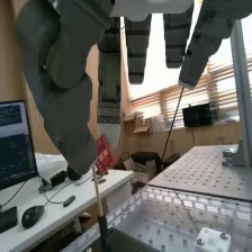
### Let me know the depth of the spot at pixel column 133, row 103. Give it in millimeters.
3685

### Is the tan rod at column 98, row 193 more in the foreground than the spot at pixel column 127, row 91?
yes

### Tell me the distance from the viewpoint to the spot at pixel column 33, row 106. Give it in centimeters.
221.7

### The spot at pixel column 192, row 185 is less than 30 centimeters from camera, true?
no

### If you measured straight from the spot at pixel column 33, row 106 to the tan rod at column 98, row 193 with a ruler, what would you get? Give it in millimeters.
2377

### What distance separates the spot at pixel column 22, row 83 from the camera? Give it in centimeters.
231.0

